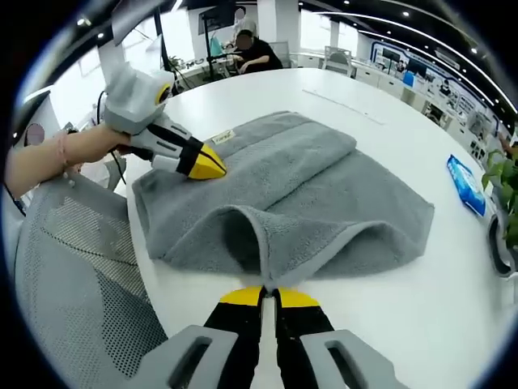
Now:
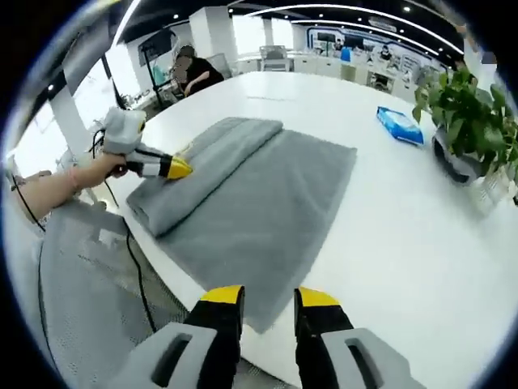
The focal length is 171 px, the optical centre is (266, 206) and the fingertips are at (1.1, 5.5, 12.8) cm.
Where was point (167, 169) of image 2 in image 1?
[189, 165]
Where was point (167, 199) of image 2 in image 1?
[181, 206]
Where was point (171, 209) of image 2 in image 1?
[184, 223]
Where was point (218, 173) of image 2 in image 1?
[261, 191]
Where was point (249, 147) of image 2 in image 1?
[313, 166]
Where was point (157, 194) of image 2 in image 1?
[171, 194]
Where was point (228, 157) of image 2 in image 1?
[281, 170]
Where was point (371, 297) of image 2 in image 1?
out of view
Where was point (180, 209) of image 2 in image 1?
[196, 227]
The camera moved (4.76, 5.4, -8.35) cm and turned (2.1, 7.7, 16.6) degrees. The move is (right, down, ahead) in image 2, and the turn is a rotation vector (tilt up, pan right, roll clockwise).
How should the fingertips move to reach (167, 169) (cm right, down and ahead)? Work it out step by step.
Same point in image 1: (189, 165)
Lens distortion: too large to triangulate
Depth: about 26.7 cm
Right of the camera: about -18.0 cm
Down from the camera: about -6.7 cm
From the fingertips = (right, down, depth) - fingertips = (-18.0, -6.7, 26.7) - (1.1, 5.5, 12.8) = (-19.1, -12.2, 13.9) cm
Between the fingers? no
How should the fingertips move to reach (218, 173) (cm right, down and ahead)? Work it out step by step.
Same point in image 1: (261, 191)
Lens distortion: too large to triangulate
Depth: about 28.4 cm
Right of the camera: about -8.4 cm
Down from the camera: about -5.8 cm
From the fingertips = (right, down, depth) - fingertips = (-8.4, -5.8, 28.4) - (1.1, 5.5, 12.8) = (-9.5, -11.3, 15.6) cm
Between the fingers? no
